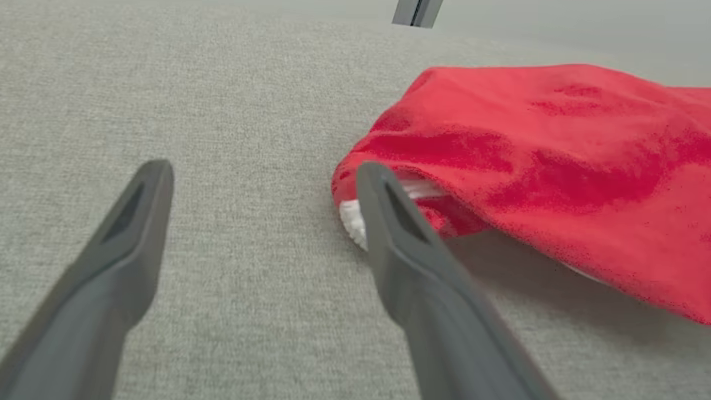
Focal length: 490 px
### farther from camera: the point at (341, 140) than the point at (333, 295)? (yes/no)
yes

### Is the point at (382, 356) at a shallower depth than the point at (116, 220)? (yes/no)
no

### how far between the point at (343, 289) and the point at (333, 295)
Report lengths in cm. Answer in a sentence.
In the real scene, the point at (343, 289) and the point at (333, 295) are separated by 0.5 cm, point to point.

